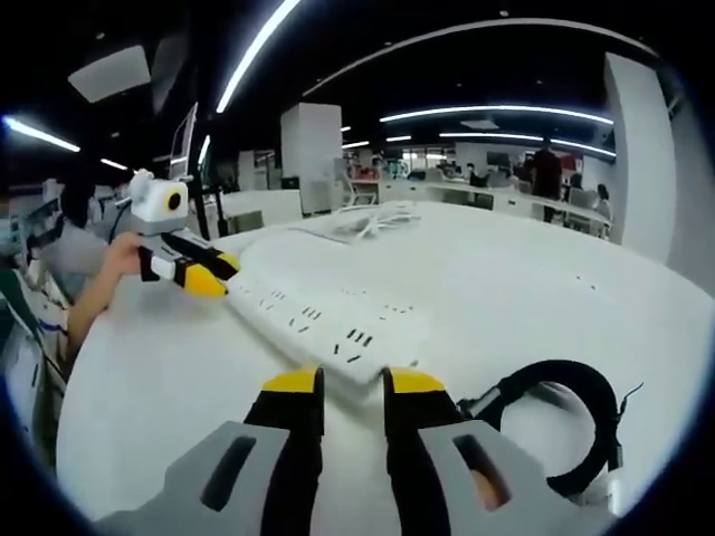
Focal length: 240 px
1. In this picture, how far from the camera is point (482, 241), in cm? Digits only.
42.5
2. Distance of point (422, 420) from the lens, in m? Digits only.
0.063
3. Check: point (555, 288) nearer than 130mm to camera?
no
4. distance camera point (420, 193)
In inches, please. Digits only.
99.8
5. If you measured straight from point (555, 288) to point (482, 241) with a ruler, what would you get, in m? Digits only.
0.210
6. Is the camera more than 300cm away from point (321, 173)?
yes
